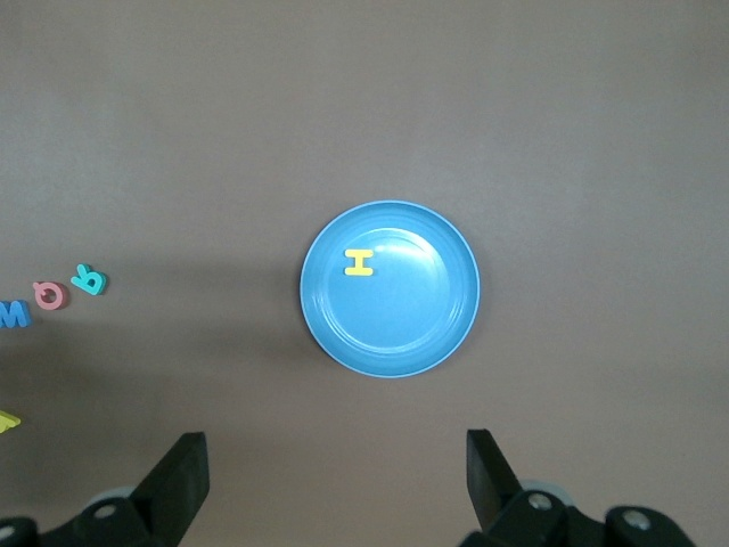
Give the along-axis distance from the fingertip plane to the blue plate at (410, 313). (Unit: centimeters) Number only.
33.9
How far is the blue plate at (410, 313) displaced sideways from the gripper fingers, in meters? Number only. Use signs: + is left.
-0.064
